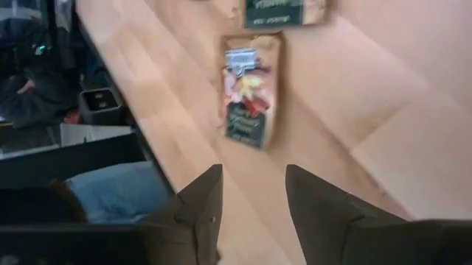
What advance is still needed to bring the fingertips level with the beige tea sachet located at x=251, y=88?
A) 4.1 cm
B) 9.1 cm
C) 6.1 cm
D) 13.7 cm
C)
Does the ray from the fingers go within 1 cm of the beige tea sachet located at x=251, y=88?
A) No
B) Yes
A)
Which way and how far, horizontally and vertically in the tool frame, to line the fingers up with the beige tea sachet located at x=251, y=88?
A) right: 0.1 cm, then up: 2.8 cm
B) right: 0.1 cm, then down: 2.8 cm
A)
